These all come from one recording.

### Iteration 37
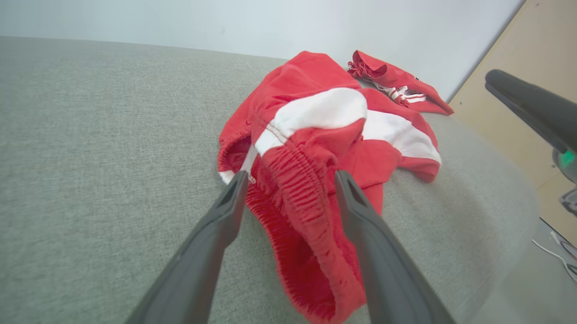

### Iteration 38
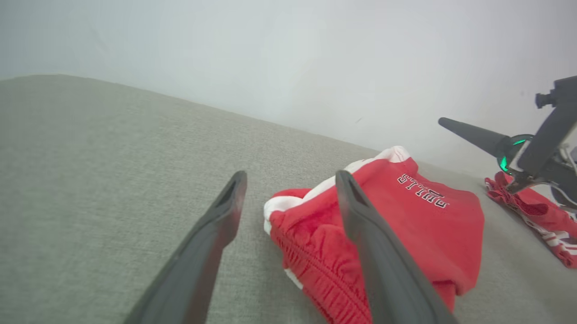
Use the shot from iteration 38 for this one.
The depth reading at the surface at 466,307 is 18.9 cm.
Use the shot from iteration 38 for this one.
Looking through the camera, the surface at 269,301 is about 14.4 cm away.
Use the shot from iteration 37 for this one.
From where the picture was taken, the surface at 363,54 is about 46.1 cm away.
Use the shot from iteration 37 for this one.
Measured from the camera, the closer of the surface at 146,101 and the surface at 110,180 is the surface at 110,180.
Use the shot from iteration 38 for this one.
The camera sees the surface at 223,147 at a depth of 25.8 cm.
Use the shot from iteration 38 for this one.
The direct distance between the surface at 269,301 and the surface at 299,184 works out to 12.4 cm.
